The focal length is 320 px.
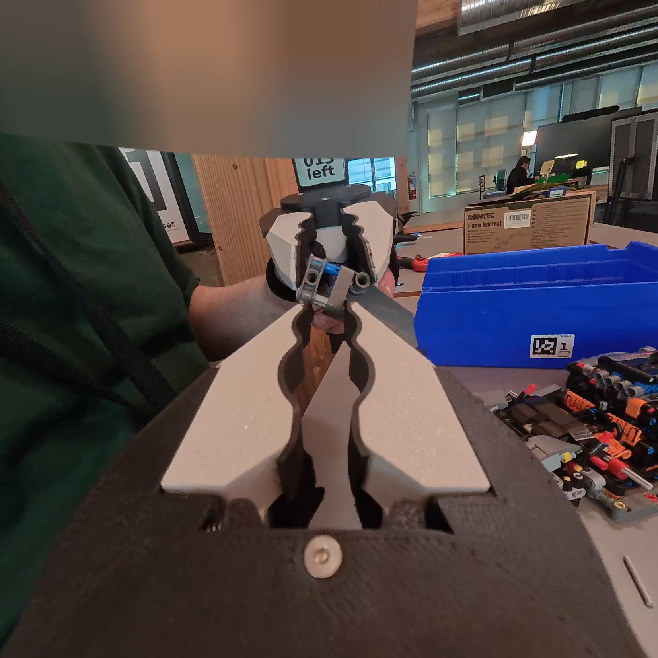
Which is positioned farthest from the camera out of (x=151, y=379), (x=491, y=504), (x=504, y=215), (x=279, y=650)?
(x=504, y=215)

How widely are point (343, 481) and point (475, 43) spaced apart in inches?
258.21

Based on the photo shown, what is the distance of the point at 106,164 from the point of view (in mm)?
258

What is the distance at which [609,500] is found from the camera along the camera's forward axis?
0.204m

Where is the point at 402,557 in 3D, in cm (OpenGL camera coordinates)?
(1.1, -3.5, -4.9)

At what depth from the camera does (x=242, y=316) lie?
35.8 centimetres

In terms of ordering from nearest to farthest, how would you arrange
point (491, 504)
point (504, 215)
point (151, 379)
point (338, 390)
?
point (491, 504) < point (151, 379) < point (338, 390) < point (504, 215)

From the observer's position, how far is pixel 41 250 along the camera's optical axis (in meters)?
0.173

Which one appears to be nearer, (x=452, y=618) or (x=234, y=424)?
(x=452, y=618)

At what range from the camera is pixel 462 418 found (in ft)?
0.256

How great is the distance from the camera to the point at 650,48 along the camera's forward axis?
5112mm

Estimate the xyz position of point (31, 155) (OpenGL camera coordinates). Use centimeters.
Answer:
(-17.9, 10.3, -19.3)

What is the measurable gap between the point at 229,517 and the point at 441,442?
0.047 meters

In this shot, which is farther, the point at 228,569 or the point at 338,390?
the point at 338,390

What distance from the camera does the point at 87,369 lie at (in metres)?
0.185

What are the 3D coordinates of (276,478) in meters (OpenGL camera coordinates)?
(-0.012, -0.033, -0.070)

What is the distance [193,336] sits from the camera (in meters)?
0.307

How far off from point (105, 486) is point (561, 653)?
77 mm

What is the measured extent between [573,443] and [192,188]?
6.592 ft

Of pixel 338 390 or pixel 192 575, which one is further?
pixel 338 390

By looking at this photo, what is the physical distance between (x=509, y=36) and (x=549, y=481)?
22.285 feet

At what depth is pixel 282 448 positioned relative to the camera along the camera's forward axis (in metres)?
0.070

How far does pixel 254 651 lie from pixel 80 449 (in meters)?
0.179
